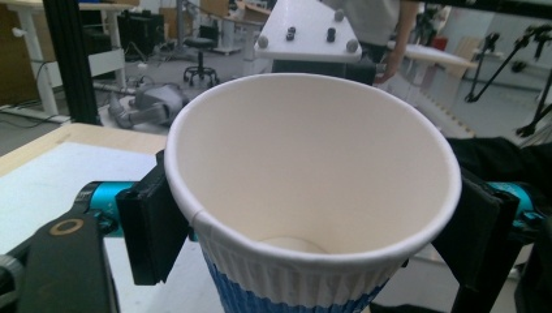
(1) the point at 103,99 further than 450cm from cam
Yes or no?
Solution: No.
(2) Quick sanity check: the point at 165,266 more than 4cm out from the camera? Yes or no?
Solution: Yes.
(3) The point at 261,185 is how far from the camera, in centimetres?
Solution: Approx. 11.0cm.
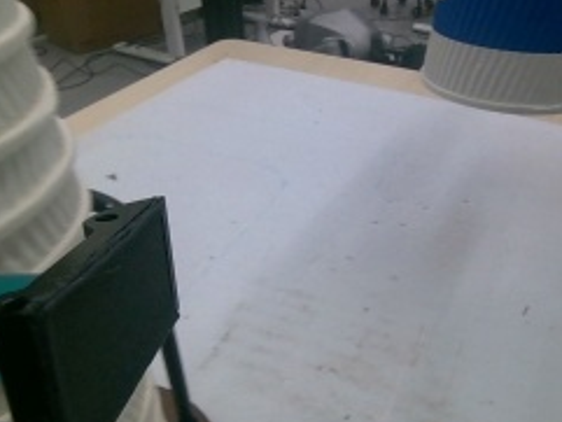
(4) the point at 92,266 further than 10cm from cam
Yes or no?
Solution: No.
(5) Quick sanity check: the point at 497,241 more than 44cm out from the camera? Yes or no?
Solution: No.
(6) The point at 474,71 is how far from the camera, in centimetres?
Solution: Approx. 18.8cm.
